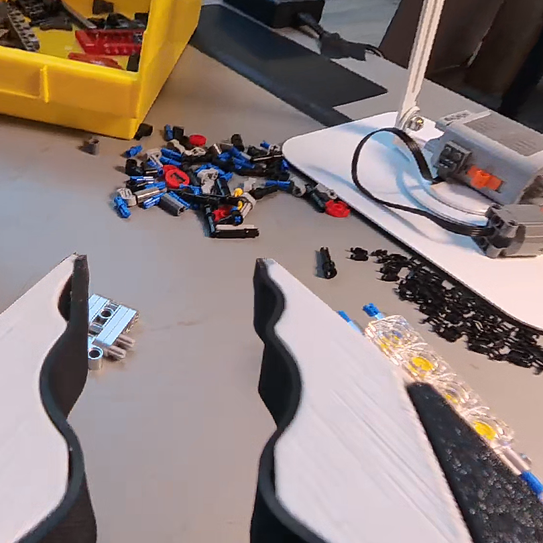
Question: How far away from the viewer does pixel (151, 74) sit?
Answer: Approx. 15.2 in

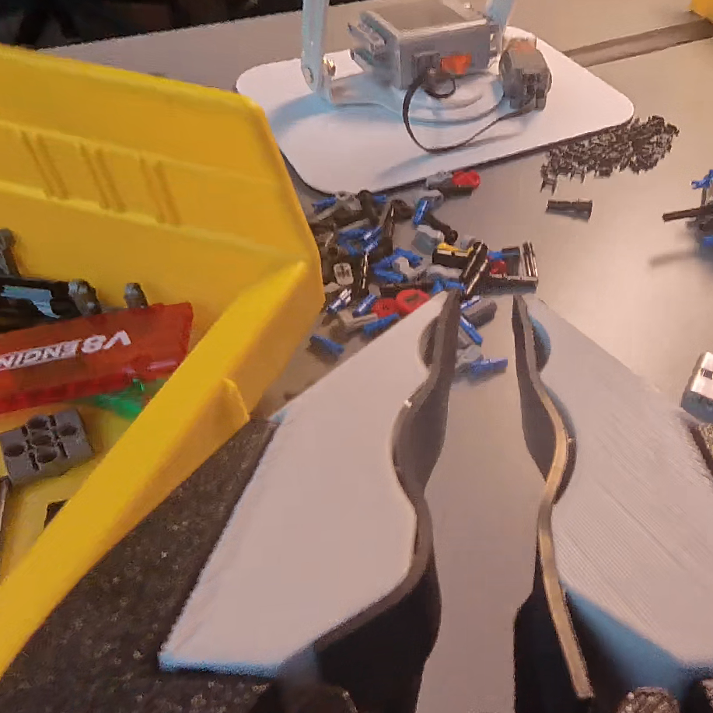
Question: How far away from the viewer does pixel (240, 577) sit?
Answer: Approx. 3.0 in

